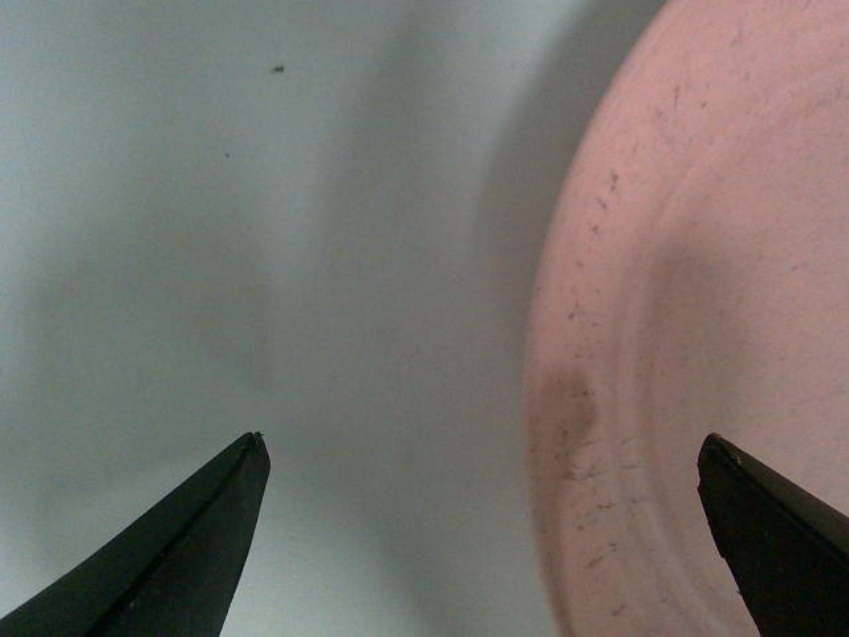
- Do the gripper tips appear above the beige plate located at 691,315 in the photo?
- No
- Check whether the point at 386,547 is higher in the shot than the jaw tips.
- No
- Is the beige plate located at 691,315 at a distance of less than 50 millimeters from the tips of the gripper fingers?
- No
